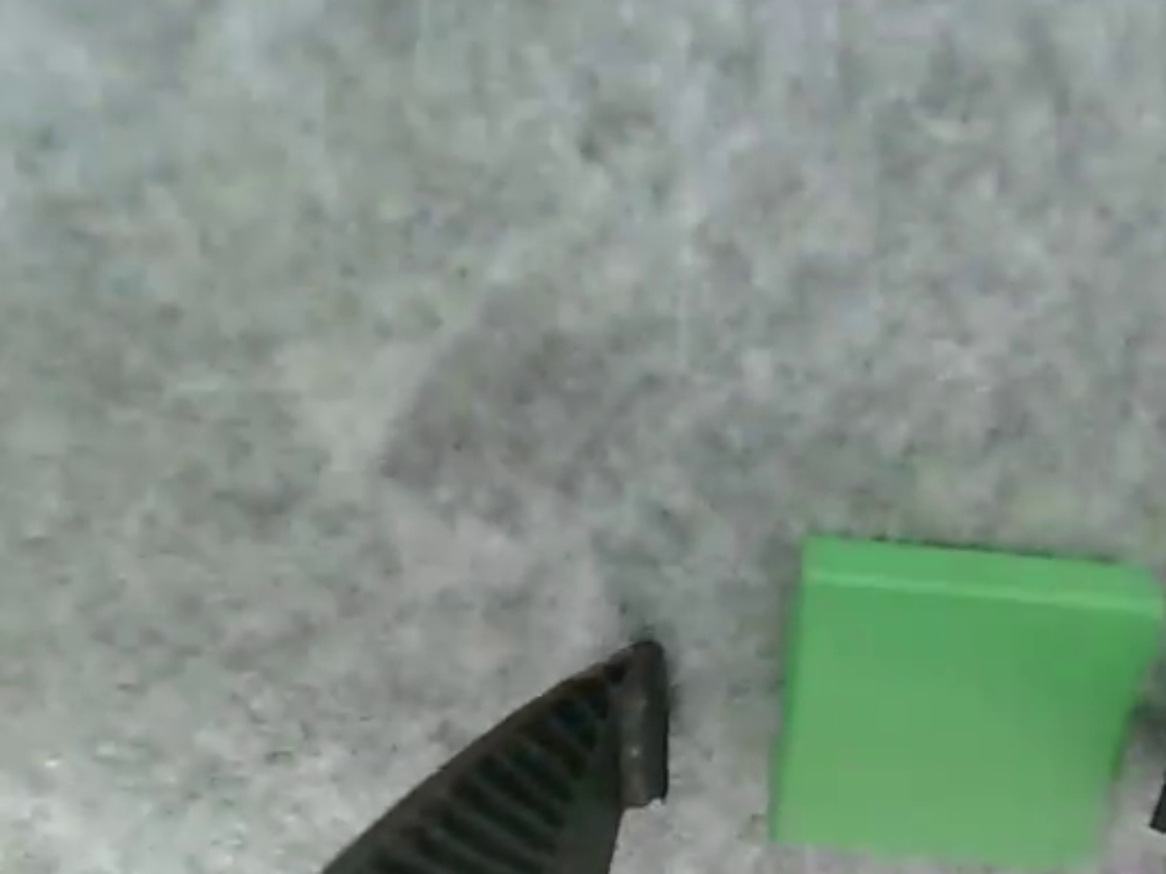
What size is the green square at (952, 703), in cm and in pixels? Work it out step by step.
Actual size: about 3.5 cm
Endpoints: (787, 685), (1127, 723)
Size in the image = sqrt((1127 - 787)^2 + (723 - 685)^2) = 342 px
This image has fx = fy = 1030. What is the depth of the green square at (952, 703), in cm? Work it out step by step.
Distance = focal length * actual size / size in the image = 1030 * 3.5 / 342 = 10.5 cm
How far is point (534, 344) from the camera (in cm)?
9.7
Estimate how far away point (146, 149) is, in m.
0.089
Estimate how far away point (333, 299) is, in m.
0.095
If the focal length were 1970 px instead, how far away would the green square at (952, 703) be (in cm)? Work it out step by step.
Distance = focal length * actual size / size in the image = 1970 * 3.5 / 342 = 20.2 cm
